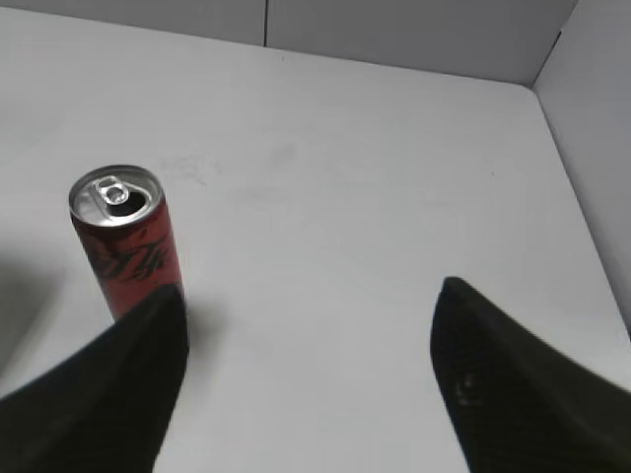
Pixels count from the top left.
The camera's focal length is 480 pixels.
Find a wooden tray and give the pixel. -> I can't see the wooden tray here.
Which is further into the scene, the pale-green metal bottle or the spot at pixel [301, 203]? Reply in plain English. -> I don't see any pale-green metal bottle in this image.
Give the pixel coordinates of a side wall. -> [601, 118]
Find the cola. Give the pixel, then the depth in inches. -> [129, 241], 10.9 inches
